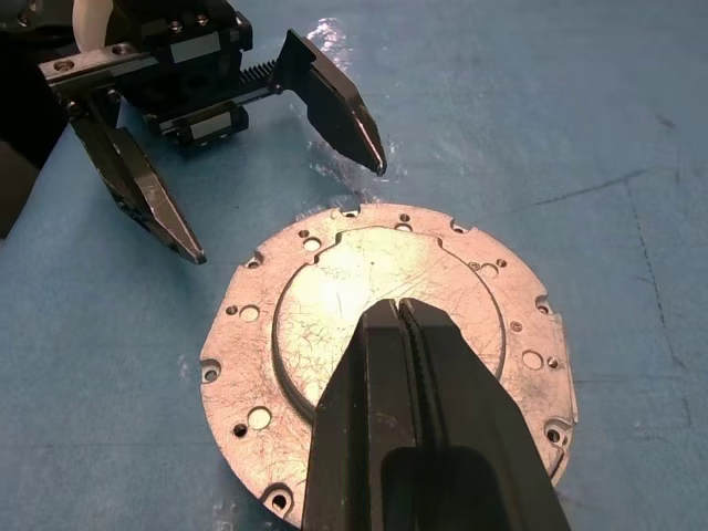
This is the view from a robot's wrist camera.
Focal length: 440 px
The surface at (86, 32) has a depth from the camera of 17.0 cm.
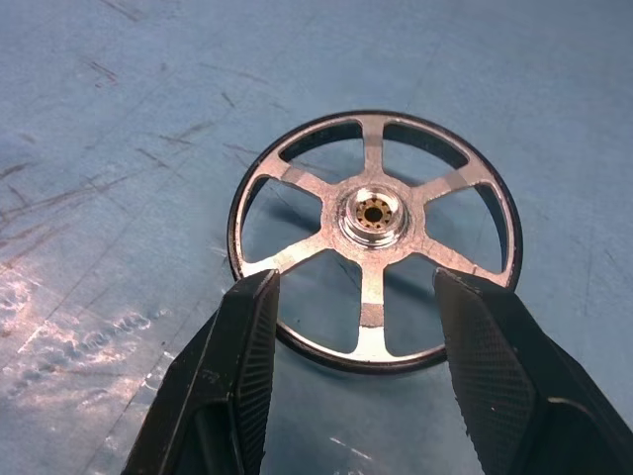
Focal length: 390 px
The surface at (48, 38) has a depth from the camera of 18.5 cm.
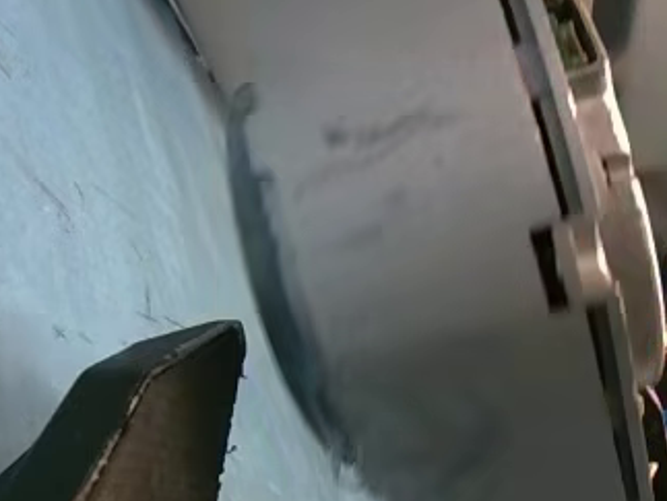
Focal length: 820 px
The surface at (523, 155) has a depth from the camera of 7.7 cm.
